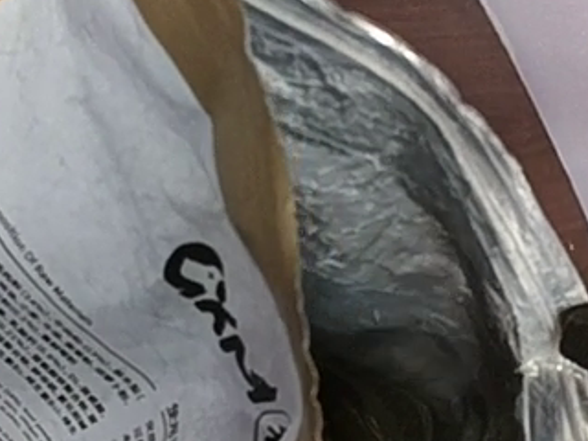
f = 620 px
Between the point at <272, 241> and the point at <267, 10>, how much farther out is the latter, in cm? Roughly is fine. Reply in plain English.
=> The depth gap between the point at <272, 241> and the farther point at <267, 10> is 2 cm.
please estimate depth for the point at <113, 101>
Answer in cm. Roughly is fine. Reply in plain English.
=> The z-distance from the camera to the point at <113, 101> is 13 cm.
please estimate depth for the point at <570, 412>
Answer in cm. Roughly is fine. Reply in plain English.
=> Seen from the camera, the point at <570, 412> lies at a depth of 15 cm.
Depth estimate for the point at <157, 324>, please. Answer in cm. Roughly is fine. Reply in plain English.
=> The camera is separated from the point at <157, 324> by 14 cm.
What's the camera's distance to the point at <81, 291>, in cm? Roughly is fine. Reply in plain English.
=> Along the camera's viewing axis, the point at <81, 291> is 14 cm out.
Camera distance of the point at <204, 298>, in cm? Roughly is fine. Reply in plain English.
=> The camera sees the point at <204, 298> at a depth of 13 cm.
